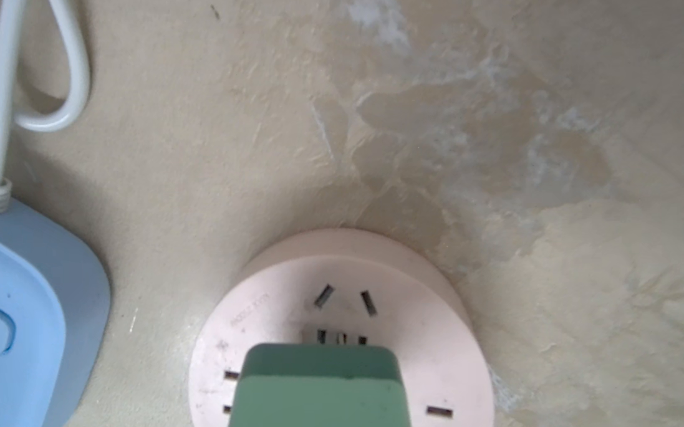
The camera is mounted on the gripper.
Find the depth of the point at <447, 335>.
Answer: about 135 millimetres
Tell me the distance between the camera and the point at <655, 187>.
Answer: about 142 millimetres
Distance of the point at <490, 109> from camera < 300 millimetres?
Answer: yes
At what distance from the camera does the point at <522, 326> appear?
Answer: about 155 millimetres
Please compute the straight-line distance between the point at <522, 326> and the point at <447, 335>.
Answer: about 37 millimetres
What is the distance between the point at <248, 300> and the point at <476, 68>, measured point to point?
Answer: about 102 millimetres
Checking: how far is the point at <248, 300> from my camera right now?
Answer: about 141 millimetres
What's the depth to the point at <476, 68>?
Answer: about 138 millimetres
